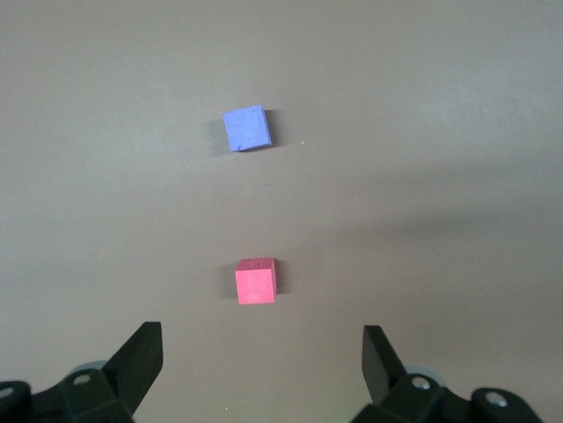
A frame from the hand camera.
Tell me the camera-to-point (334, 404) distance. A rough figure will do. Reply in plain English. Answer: The depth is 656 mm.
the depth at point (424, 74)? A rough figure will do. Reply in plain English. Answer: The depth is 547 mm.
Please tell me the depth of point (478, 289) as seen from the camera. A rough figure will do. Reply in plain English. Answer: 606 mm.
